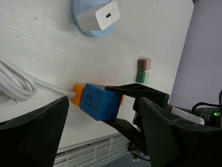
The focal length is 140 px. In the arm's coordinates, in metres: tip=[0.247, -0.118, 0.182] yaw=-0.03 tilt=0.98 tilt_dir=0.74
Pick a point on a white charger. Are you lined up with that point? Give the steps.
White charger: pixel (98, 15)
Where the gripper would land if lowered straight down: (42, 77)
Offset right in the image ≈ 0.065 m
Offset up in the image ≈ 0.105 m
Image right, in the arm's axes = (cos(yaw), sin(yaw)) = (cos(-0.03), sin(-0.03)) = (1.000, -0.030)
Image up, in the arm's axes = (-sin(yaw), cos(yaw)) = (0.030, 1.000)
Move = offset right * image right + offset up * image up = 0.065 * (1.000, -0.030) + 0.105 * (0.030, 1.000) = (0.068, 0.103) m
New position = tip + move = (0.247, -0.118) + (0.068, 0.103) = (0.315, -0.015) m
Distance to move = sqrt(0.068^2 + 0.103^2) = 0.123 m
Lined up (within 0.02 m)? 0.123 >= 0.02, so no
